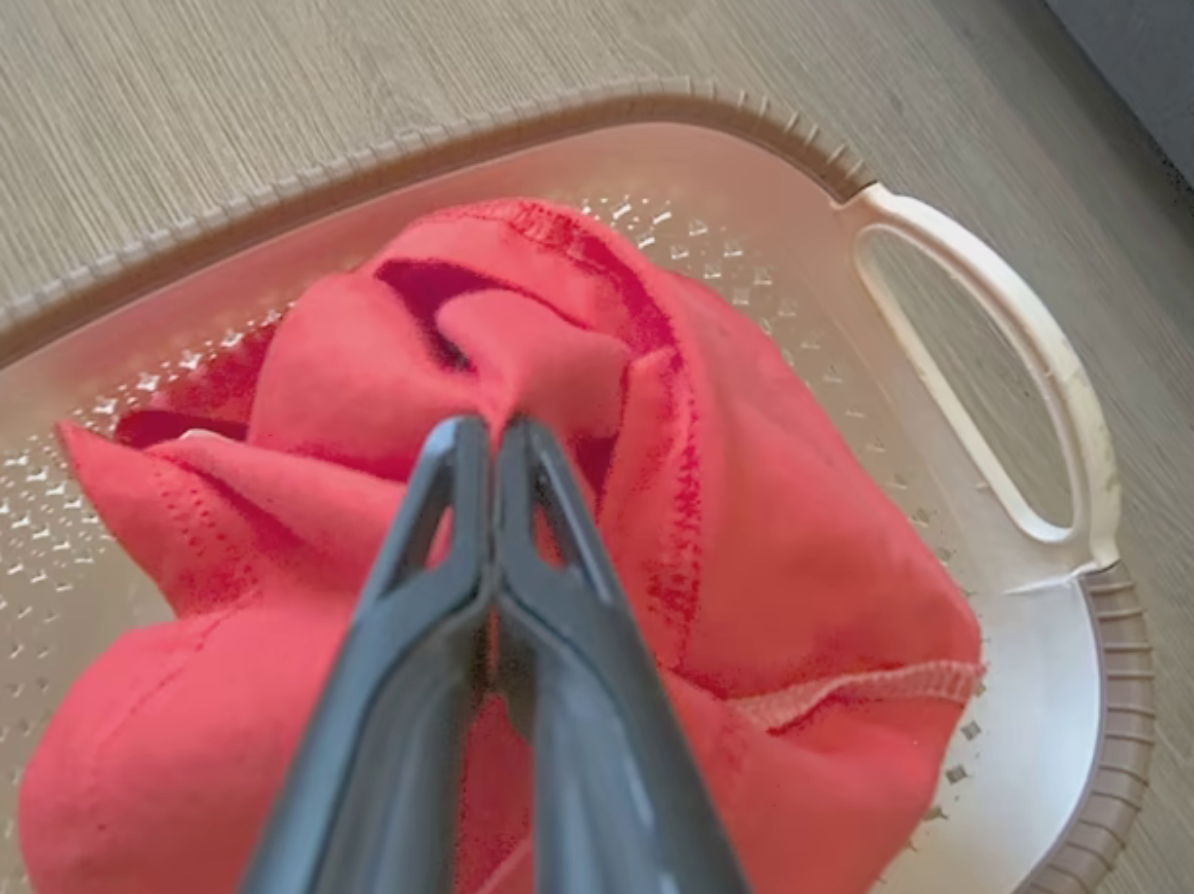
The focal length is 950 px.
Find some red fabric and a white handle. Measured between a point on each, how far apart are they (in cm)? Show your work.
Red fabric: pixel (509, 314), depth ~ 12.7 cm
White handle: pixel (891, 213), depth ~ 25.1 cm
Gap across the image ~ 10.3 cm
Depth gap = 25.1 - 12.7 = 12.4 cm
Straight-line distance = sqrt(gap across the image**2 + depth gap**2) = sqrt(10.3**2 + 12.4**2) = 16.1 cm
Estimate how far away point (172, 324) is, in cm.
23.3
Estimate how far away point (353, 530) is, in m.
0.118
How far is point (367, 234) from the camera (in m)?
0.243
